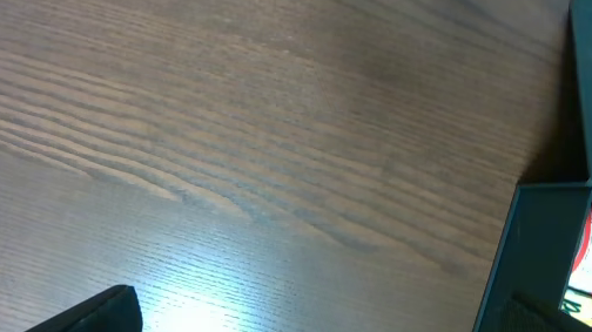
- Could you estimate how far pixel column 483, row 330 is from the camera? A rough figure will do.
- 295mm
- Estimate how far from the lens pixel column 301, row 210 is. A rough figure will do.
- 313mm
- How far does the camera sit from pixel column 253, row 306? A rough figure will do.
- 310mm
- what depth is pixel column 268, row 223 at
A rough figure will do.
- 313mm
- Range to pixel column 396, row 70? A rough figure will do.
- 318mm
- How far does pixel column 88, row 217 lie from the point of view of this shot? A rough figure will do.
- 316mm
